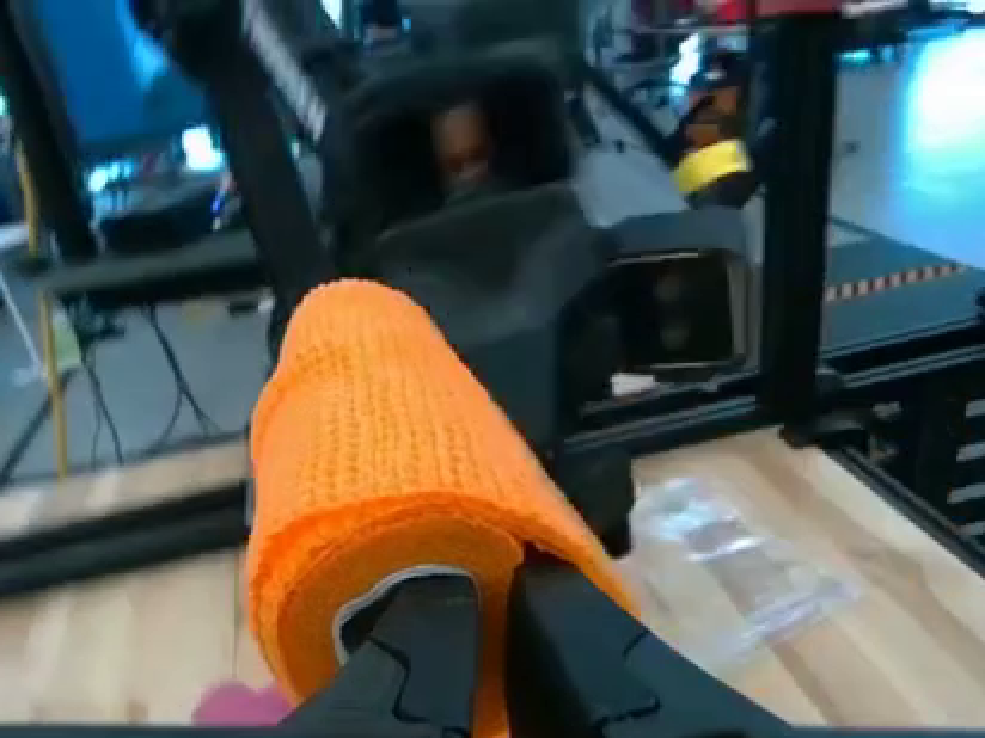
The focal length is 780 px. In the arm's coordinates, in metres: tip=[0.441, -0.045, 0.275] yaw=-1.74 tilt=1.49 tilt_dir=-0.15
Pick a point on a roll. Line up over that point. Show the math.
Roll: pixel (398, 474)
Going straight down, the gripper lands at: (489, 572)
Error right in the picture ≈ -0.009 m
Error up in the picture ≈ -0.007 m, ignoring height (the point only appears above the landing spot because of the viewpoint)
Picture right, in the arm's axes = (cos(yaw), sin(yaw)) = (cos(-1.74), sin(-1.74)) = (-0.168, -0.986)
Picture up, in the arm's axes = (-sin(yaw), cos(yaw)) = (0.986, -0.168)
Move = error right * picture right + error up * picture up = -0.009 * (-0.168, -0.986) + (-0.007) * (0.986, -0.168) = (-0.005, 0.010) m
Goal = tip + move = (0.441, -0.045) + (-0.005, 0.010) = (0.436, -0.035) m
Distance to move = sqrt((-0.005)^2 + 0.010^2) = 0.011 m
Lined up before the move (within 0.02 m)? 0.011 < 0.02, so yes
